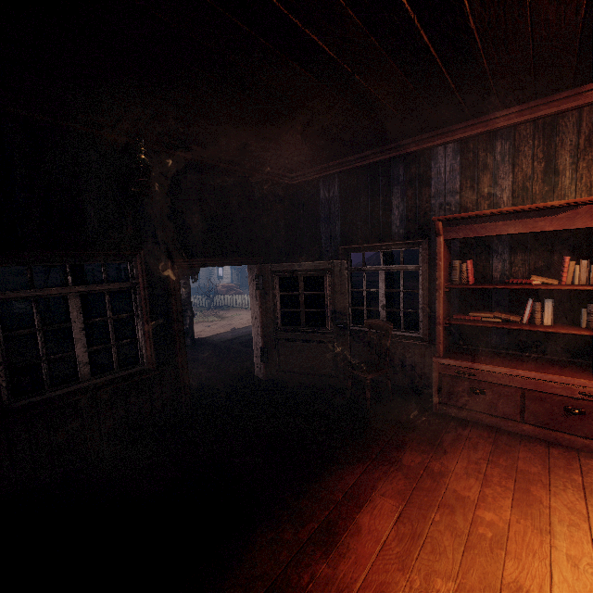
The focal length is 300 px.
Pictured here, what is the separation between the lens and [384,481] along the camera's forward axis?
2928 mm

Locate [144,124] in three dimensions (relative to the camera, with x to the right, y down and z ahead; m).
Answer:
(-1.86, -2.09, 3.61)

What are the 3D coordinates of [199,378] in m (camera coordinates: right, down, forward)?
(-1.92, 1.62, 5.88)

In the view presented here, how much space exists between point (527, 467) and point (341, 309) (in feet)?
9.55

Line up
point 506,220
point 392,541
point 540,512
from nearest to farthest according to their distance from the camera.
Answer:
1. point 392,541
2. point 540,512
3. point 506,220

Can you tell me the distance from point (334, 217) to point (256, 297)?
2107mm

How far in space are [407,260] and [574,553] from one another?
198 feet

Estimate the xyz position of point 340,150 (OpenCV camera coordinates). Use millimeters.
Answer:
(714, -2367, 4809)

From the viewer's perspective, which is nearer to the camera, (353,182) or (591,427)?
(591,427)

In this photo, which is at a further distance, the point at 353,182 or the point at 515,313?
the point at 353,182

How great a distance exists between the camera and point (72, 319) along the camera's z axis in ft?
11.0

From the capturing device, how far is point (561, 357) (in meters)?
3.70

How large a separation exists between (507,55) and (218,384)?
582 centimetres

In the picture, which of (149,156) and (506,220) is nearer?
(506,220)

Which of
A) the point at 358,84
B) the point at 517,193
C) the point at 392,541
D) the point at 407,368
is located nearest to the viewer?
the point at 392,541

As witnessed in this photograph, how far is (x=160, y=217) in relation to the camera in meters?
4.07

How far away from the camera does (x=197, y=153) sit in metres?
4.40

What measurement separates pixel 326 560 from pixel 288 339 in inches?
134

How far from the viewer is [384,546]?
2270 millimetres

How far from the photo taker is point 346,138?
4340 mm

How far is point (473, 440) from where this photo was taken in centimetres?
349

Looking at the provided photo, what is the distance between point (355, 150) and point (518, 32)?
102 inches

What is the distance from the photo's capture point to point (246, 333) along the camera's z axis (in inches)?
378
